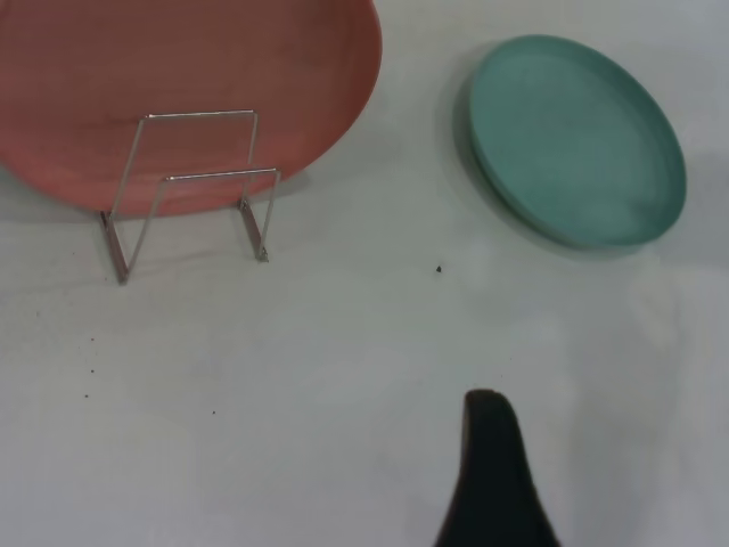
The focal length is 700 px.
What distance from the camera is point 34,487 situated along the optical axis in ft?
1.120

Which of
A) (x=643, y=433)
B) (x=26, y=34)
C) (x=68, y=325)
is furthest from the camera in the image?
(x=643, y=433)

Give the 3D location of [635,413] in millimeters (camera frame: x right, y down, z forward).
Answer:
(183, 91, 489)

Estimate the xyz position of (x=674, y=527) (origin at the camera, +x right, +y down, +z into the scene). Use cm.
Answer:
(19.9, 16.2, 46.3)

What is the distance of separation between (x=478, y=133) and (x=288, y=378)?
23.6cm

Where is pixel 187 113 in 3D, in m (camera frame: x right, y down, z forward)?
(-0.097, -0.089, 0.368)

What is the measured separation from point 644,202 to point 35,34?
45.0 centimetres

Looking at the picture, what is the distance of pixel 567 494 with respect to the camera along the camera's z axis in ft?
1.460

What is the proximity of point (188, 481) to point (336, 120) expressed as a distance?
0.219 m

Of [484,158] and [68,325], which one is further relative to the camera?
[484,158]

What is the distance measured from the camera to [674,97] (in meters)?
0.652

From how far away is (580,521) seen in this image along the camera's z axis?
440 mm

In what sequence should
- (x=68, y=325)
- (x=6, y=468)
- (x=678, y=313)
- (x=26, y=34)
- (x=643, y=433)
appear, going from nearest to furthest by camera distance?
(x=26, y=34) → (x=6, y=468) → (x=68, y=325) → (x=643, y=433) → (x=678, y=313)

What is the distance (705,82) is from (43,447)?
0.647 m

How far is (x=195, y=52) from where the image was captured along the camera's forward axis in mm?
344

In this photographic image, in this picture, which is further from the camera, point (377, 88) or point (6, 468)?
point (377, 88)

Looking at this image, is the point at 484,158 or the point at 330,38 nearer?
the point at 330,38

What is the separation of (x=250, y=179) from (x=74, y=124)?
0.108 meters

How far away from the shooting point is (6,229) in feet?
1.264

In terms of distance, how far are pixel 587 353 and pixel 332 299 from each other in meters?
0.190

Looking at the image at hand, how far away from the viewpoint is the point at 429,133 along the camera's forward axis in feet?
1.723

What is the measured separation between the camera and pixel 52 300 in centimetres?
38.0

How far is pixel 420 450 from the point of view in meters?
0.421
